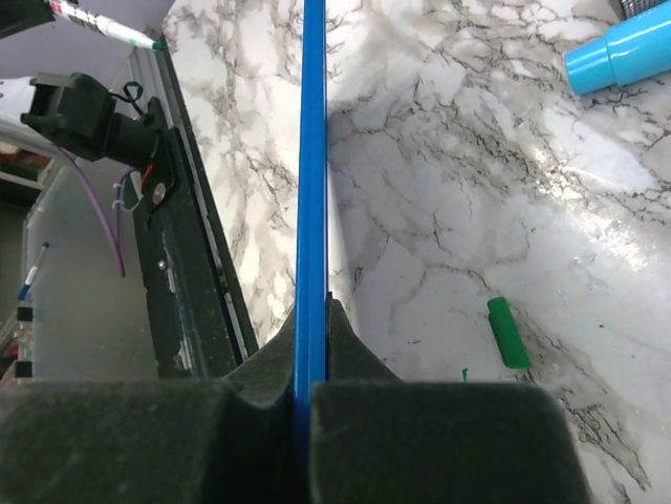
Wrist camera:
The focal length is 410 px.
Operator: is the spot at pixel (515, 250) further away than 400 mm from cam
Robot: Nope
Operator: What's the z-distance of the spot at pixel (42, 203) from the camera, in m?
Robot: 0.918 m
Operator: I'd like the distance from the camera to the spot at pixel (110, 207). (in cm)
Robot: 65.2 cm
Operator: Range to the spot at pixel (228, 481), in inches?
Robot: 1.6 in
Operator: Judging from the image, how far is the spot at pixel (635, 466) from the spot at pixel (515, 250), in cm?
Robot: 12.1 cm
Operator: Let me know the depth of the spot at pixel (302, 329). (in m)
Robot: 0.082 m
